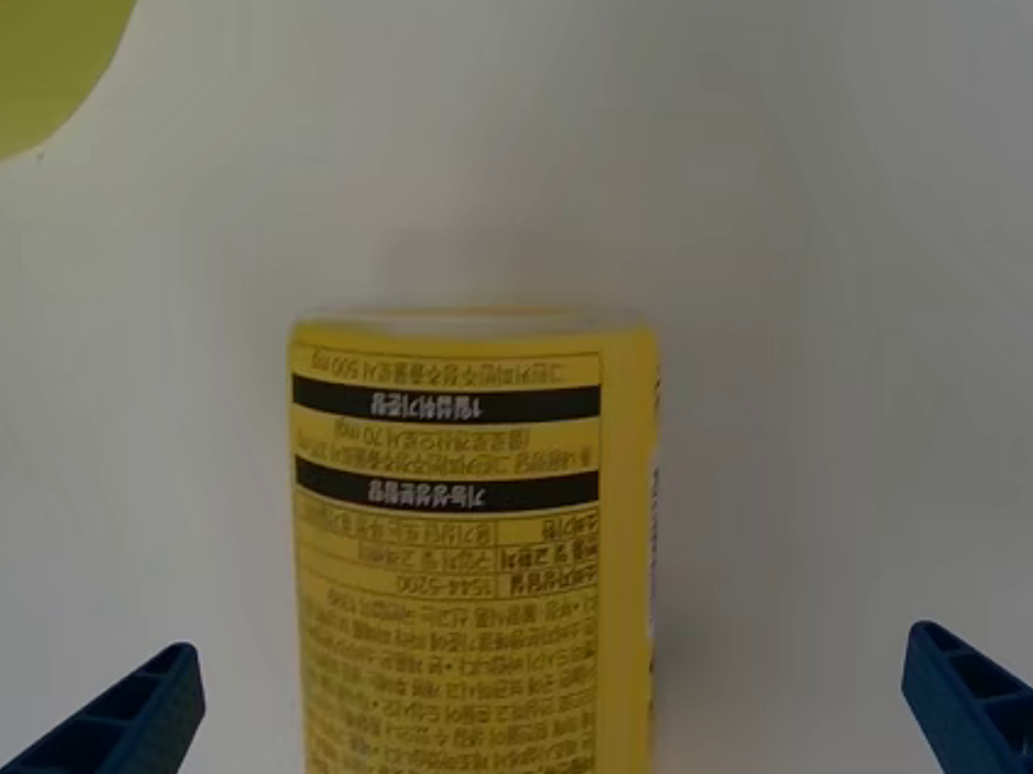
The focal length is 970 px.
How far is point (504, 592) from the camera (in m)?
0.142
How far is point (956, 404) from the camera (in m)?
0.169
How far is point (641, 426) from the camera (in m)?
0.153
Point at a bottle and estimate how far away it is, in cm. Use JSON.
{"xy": [474, 750], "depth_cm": 14.6}
